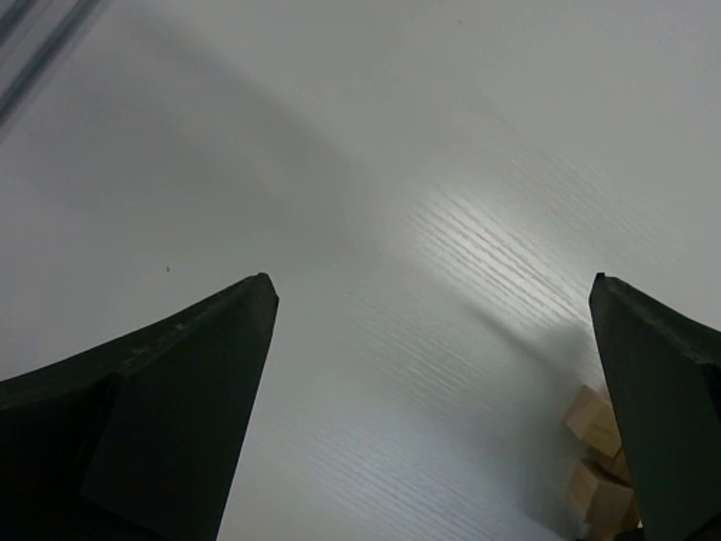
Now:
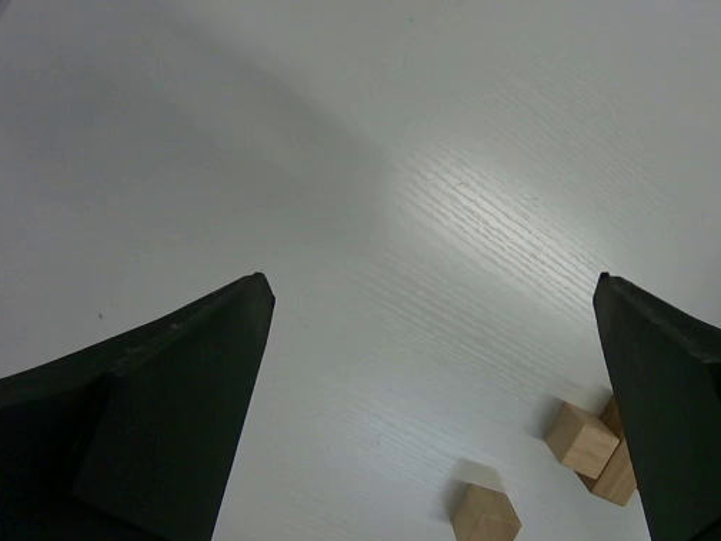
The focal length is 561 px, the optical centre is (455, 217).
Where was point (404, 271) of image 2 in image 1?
[442, 248]
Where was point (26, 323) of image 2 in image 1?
[103, 270]
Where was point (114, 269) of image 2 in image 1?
[185, 226]
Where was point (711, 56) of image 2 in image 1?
out of view
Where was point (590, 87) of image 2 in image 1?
[616, 91]
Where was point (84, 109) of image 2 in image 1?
[174, 81]
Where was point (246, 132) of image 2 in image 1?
[311, 110]
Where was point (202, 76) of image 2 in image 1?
[276, 59]
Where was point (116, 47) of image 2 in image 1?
[206, 30]
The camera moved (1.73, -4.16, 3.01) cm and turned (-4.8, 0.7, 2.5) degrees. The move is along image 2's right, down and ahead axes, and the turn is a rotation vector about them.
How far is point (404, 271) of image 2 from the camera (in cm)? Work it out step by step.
Same point in image 1: (442, 248)
Lens distortion: small
With the camera's turn undone = (442, 248) rotated by (4.8, -0.7, -2.5) degrees = (435, 202)
Parallax in y = 202 - 271 = -69 px
Pixels from centre = 202 - 217 = -15 px
Depth = (focal length · move down - pixels from centre · move ahead) / parallax = (561 · (-4.16) - (-15) · 3.01) / (-69) = (-2333.76 - (-45.15)) / (-69) = -2288.61 / (-69) = 33.2 cm
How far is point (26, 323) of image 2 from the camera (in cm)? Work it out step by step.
Same point in image 1: (103, 270)
Lens distortion: small
With the camera's turn undone = (103, 270) rotated by (4.8, -0.7, -2.5) degrees = (97, 239)
Parallax in y = 239 - 323 = -84 px
Pixels from centre = 239 - 217 = 22 px
Depth = (focal length · move down - pixels from centre · move ahead) / parallax = (561 · (-4.16) - 22 · 3.01) / (-84) = (-2333.76 - 66.22) / (-84) = -2399.98 / (-84) = 28.6 cm
